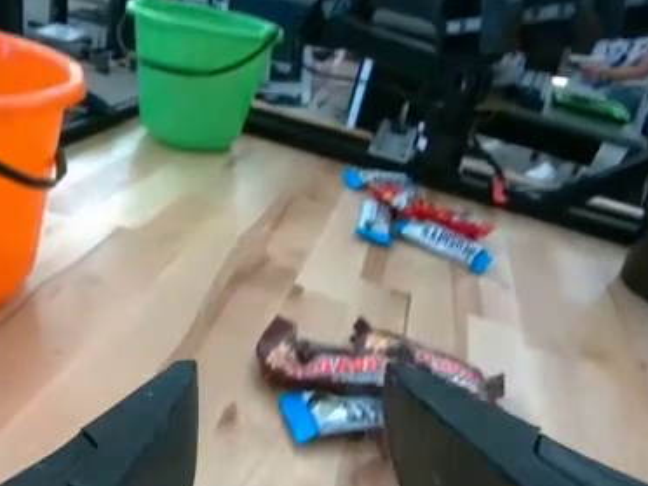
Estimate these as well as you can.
Compared with the fingertips, the dark brown candy bar at pixel [385, 344] sits off to the side by 8 cm right.
The gripper's remaining advance to be level with the dark brown candy bar at pixel [385, 344] is 22 cm.
